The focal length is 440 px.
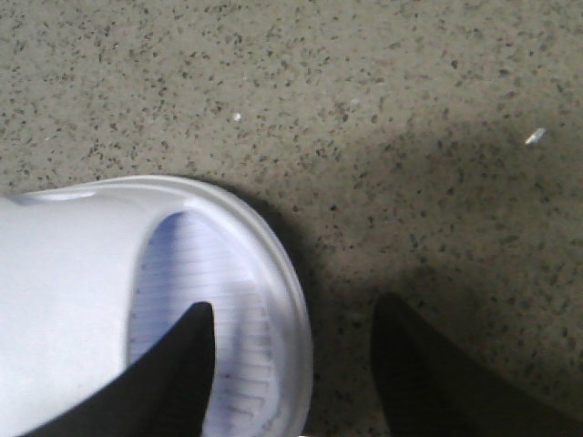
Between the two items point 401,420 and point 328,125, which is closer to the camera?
point 401,420

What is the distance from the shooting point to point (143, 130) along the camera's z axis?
186 millimetres

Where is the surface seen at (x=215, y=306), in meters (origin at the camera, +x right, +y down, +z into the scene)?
(-0.026, 0.032, 0.146)

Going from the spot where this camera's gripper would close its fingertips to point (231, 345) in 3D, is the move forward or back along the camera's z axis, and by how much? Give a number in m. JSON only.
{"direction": "forward", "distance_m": 0.023}

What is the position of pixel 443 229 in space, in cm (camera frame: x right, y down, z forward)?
(4.9, 0.7, 14.9)

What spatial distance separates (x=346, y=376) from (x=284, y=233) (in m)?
0.053

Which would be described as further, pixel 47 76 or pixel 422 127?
pixel 47 76

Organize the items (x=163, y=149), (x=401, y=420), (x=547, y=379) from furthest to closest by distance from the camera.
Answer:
(x=163, y=149) > (x=547, y=379) > (x=401, y=420)

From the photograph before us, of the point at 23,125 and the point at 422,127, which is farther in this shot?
the point at 23,125

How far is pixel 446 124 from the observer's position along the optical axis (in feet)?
0.514

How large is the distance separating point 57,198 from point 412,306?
0.403ft

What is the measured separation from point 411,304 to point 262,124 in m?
0.086

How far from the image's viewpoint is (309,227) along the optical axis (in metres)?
0.161

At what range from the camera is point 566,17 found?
15.5 centimetres

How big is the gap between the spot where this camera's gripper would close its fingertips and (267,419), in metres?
0.029

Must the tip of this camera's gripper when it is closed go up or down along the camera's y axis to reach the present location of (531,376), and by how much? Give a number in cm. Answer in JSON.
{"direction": "down", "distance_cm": 1.8}

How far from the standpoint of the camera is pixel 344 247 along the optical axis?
156mm

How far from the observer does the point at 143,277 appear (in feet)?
0.473

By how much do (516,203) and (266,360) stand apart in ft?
0.308

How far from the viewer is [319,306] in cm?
15.4

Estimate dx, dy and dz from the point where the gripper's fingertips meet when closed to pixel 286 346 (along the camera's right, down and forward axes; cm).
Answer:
(-0.3, 0.7, 0.9)

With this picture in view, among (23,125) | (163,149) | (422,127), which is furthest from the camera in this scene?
(23,125)

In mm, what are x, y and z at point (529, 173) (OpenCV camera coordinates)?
(76, -12, 147)

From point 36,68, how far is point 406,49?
166 mm

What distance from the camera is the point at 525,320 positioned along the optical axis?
13.8 centimetres

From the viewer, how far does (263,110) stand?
175 millimetres

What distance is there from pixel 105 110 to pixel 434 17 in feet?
0.455
